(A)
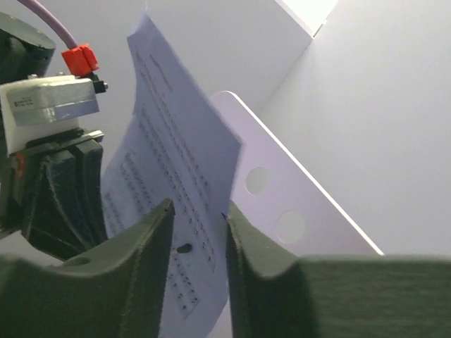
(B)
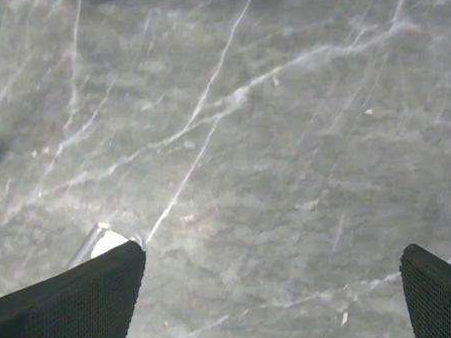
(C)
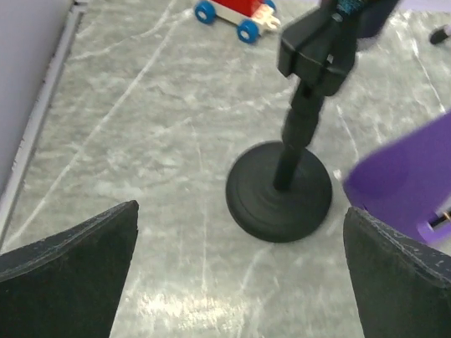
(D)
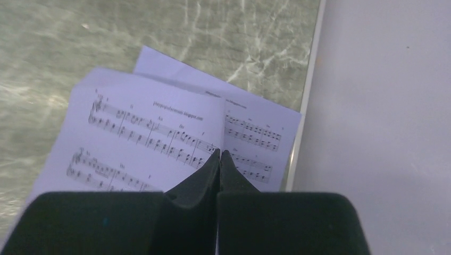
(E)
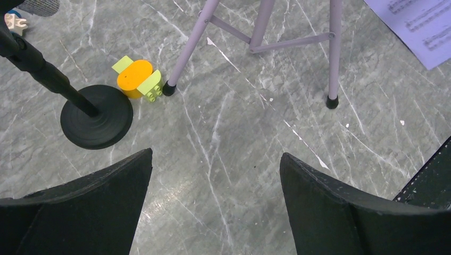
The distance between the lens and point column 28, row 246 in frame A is 756 mm.
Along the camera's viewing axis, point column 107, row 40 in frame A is 587 mm out.
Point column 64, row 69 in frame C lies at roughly 454 mm from the camera.
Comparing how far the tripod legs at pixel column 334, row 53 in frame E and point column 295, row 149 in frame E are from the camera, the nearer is the tripod legs at pixel column 334, row 53 in frame E.
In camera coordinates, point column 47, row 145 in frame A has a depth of 218 mm.
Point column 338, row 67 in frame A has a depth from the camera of 730 mm.
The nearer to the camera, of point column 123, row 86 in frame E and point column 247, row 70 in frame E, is point column 123, row 86 in frame E.
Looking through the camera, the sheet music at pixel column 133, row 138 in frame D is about 236 mm away.
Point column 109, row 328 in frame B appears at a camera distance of 125 mm.
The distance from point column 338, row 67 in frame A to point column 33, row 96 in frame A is 697 mm.
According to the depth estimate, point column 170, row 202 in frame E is 346 mm from the camera.
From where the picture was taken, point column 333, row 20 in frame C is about 176 mm away.
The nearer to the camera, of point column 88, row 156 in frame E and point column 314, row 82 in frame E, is point column 88, row 156 in frame E.
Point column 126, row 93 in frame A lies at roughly 654 mm from the camera.
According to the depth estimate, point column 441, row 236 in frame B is 290 mm from the camera.
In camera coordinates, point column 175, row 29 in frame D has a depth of 260 mm.
